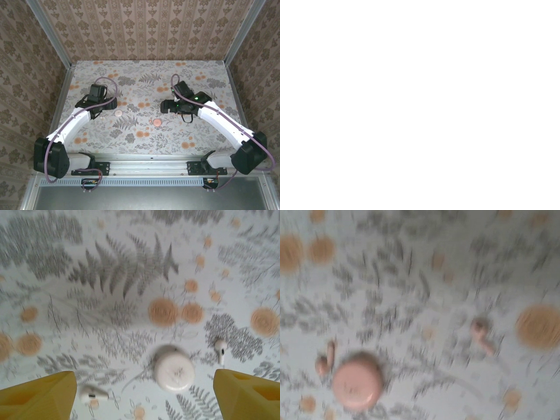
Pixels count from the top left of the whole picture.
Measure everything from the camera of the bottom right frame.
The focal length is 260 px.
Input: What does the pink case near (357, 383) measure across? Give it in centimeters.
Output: 5.4 centimeters
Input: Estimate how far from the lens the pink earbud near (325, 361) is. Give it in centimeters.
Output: 27.3 centimeters
